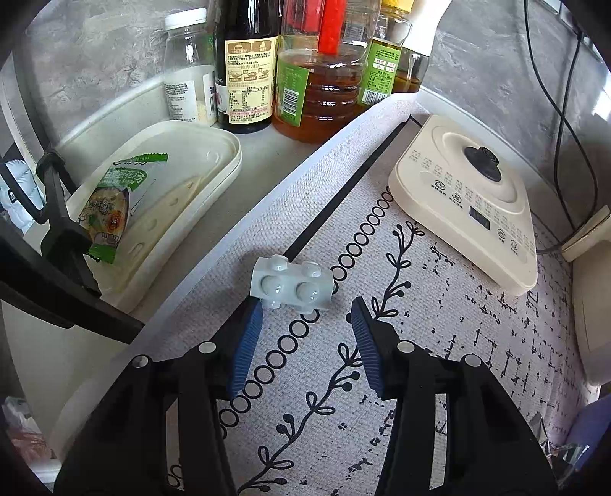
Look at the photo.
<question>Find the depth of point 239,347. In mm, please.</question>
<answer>It's 75 mm away.</answer>
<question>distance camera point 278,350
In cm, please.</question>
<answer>It's 11.8 cm away.</answer>
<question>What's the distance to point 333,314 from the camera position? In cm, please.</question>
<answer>Maybe 13.2 cm.</answer>
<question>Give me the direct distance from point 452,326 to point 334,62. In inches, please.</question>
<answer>About 8.6 in apart.</answer>
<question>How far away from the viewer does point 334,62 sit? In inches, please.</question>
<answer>5.8 in.</answer>
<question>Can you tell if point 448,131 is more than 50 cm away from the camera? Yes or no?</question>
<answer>No.</answer>
